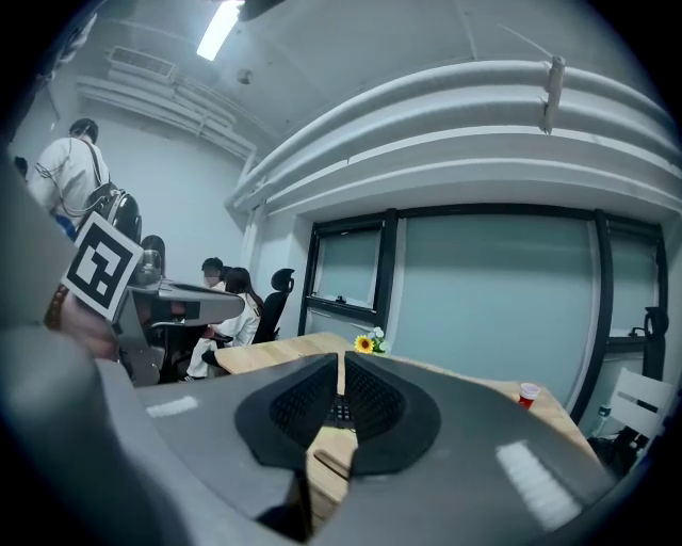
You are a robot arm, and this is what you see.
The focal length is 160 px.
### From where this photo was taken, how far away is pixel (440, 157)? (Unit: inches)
30.4 in.

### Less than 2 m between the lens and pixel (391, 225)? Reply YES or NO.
YES.

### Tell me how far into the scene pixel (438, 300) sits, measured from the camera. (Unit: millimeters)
1030 mm.

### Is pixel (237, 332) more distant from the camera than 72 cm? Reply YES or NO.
YES.

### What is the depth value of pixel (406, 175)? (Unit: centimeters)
92.1 cm.

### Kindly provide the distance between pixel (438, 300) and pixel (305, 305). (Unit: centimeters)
133.5 cm.

